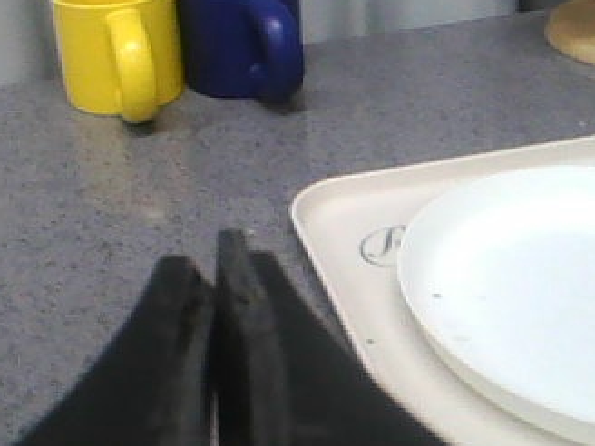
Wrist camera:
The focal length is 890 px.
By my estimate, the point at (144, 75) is 553 millimeters from the camera.
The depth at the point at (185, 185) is 521 millimeters.
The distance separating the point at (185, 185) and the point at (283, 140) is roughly 78 millimeters.
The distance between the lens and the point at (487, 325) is 401 millimeters.
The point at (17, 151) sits 569 millimeters from the camera.
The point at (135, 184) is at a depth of 524 millimeters.
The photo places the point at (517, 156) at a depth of 514 millimeters.
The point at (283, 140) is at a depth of 565 millimeters.
